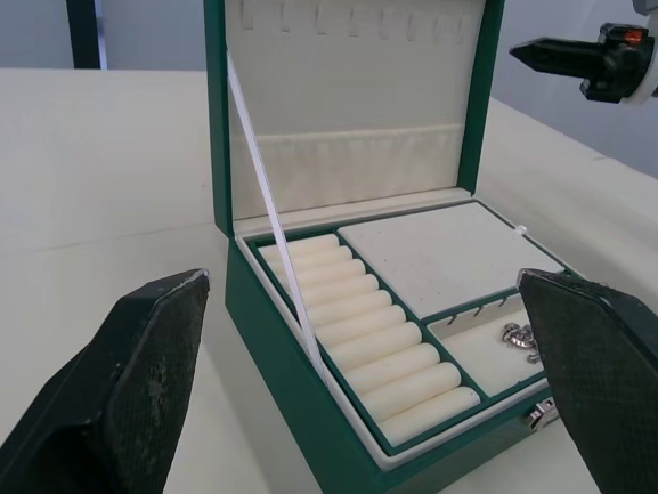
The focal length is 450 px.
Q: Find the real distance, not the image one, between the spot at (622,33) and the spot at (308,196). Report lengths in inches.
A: 10.3 inches
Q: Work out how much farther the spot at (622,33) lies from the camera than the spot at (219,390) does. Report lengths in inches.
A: 2.4 inches
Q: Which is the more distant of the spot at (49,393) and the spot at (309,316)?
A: The spot at (309,316)
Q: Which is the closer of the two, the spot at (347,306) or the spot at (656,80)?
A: The spot at (347,306)
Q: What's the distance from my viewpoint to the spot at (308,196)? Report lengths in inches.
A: 12.8 inches
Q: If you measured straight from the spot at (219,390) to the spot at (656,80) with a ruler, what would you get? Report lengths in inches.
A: 14.5 inches
